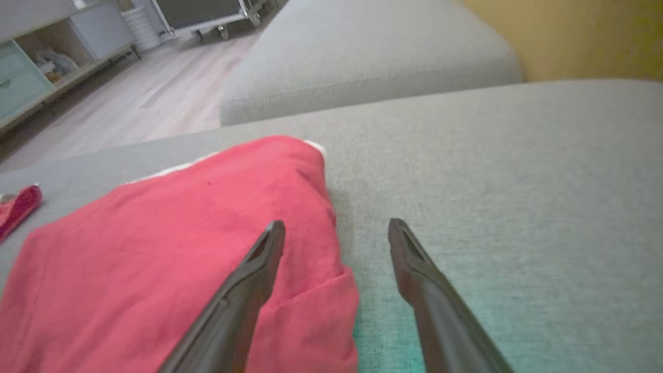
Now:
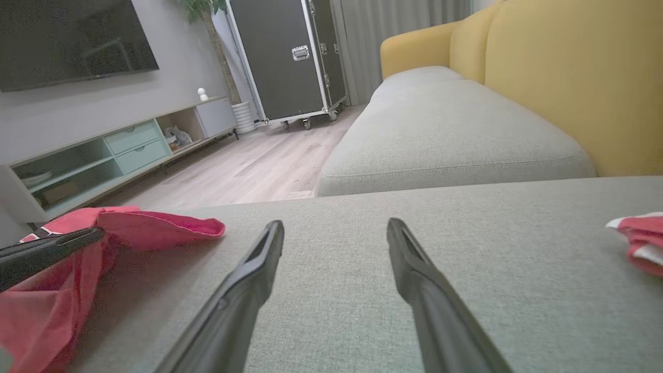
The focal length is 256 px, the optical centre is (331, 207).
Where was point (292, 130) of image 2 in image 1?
[207, 42]
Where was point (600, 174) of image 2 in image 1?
[527, 80]
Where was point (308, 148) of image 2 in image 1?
[228, 65]
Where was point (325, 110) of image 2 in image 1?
[244, 13]
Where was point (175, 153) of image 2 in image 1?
[57, 85]
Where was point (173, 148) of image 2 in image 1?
[53, 79]
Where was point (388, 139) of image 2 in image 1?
[301, 45]
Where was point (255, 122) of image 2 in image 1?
[159, 35]
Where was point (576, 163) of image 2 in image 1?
[504, 68]
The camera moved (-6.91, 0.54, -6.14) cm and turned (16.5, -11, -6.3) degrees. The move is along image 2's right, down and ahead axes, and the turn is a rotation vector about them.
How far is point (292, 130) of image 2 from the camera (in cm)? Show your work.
In image 1: (207, 42)
Lens distortion: small
With the camera's turn undone = (207, 42) rotated by (-16.5, 11, 6.3) degrees = (286, 131)
Parallax in x = 286 - 292 = -6 px, too small to triangulate
Estimated depth ≈ 280.4 cm
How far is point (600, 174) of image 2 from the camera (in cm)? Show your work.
In image 1: (527, 80)
Lens distortion: too large to triangulate
Estimated depth ≈ 45.9 cm
